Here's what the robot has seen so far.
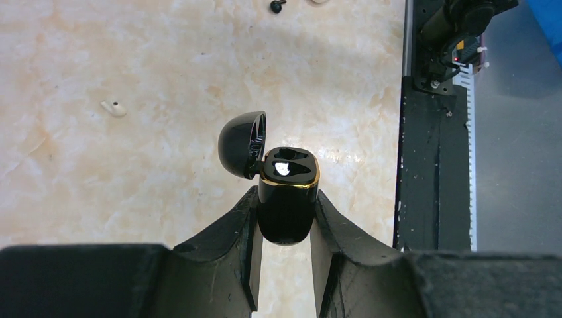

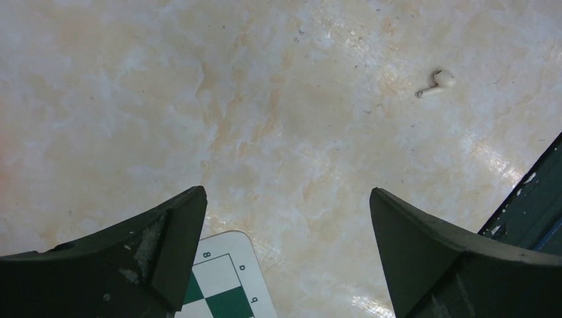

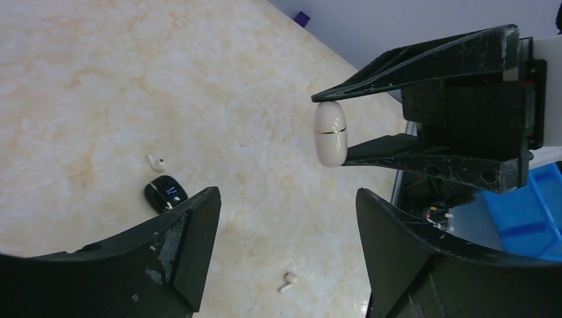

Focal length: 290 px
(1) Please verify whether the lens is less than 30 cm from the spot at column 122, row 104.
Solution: no
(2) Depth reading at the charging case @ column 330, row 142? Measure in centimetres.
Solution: 19.0 cm
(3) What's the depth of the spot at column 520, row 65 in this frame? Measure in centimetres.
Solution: 15.0 cm
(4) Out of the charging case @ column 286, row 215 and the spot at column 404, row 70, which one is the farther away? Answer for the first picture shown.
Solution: the spot at column 404, row 70
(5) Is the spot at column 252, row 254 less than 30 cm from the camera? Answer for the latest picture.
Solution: no
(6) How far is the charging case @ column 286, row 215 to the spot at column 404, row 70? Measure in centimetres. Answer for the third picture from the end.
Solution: 43.8 cm
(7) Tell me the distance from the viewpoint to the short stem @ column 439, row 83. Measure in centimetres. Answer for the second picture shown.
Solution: 24.8 cm
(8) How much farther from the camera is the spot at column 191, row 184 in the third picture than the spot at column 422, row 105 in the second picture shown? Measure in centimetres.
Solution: 15.2 cm
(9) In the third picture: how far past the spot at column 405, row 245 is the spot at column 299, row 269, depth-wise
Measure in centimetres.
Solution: 34.3 cm
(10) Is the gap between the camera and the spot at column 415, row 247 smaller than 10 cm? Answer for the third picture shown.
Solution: yes
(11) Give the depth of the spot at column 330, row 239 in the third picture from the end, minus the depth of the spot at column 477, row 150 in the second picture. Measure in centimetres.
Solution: -19.2 cm
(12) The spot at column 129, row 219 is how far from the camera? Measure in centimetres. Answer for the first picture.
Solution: 32.9 cm
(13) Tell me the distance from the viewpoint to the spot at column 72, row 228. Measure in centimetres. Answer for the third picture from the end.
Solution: 31.4 cm
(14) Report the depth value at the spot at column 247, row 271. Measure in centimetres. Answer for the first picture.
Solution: 8.6 cm
